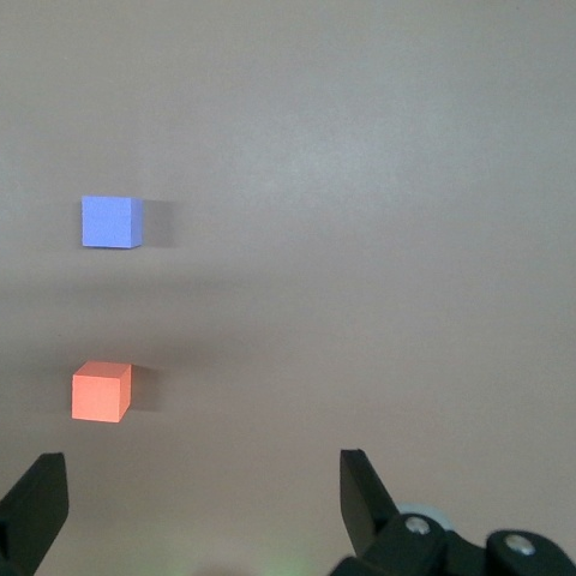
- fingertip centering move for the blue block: 13.0 centimeters to the left, then 9.5 centimeters up
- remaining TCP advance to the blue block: 40.3 centimeters
